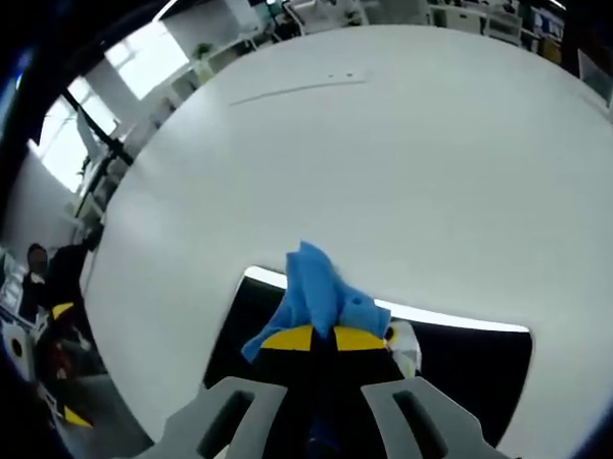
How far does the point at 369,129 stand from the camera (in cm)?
20.8

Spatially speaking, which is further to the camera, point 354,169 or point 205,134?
point 205,134

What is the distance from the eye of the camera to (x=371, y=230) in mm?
156

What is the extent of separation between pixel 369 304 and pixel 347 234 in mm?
66

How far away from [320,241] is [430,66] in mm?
365

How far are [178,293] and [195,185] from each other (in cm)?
15.5

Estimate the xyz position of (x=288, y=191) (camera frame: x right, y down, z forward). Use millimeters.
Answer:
(-17, -36, 202)

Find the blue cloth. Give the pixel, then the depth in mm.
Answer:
(317, 292), 116 mm

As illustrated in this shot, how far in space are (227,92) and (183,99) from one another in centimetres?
440.5

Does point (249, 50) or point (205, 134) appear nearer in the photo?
point (205, 134)

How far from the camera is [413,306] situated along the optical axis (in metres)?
0.120

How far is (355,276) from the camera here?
0.144 metres

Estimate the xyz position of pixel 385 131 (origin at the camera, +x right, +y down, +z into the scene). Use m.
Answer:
(0.083, -0.104, 0.200)

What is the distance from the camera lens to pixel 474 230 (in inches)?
4.94

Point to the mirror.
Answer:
(465,373)

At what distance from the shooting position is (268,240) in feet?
0.604

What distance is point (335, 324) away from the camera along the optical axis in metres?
0.104

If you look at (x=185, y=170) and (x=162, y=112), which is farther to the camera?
(x=162, y=112)

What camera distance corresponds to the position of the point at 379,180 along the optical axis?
17.4 centimetres
